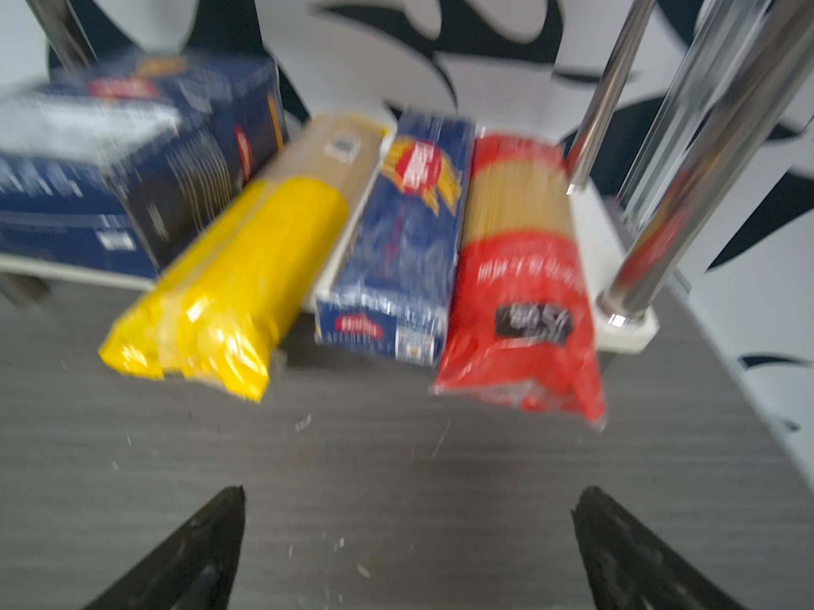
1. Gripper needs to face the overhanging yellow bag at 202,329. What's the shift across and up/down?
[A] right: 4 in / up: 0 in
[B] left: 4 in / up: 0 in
B
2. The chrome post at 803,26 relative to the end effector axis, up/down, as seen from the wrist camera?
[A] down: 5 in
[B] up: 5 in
B
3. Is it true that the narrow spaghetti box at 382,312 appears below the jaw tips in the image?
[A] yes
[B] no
B
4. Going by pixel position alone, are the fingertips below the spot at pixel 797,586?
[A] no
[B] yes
A
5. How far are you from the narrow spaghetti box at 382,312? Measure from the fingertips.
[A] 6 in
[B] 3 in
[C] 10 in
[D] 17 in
B
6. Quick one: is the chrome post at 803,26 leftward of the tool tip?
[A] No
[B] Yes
A
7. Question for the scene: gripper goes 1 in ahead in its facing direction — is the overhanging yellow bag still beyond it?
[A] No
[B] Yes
B
